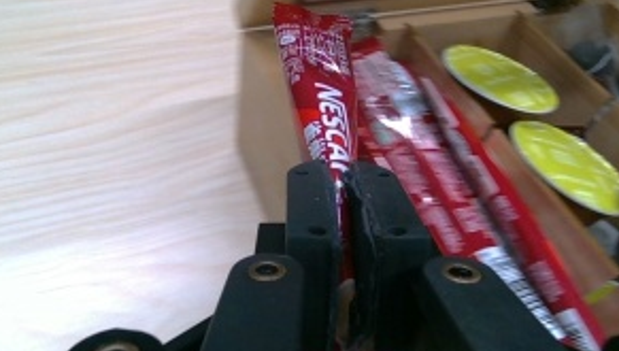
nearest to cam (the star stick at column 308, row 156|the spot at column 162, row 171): no star stick in this image
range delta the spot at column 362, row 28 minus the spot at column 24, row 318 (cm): 3.0
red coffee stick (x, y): column 315, row 81
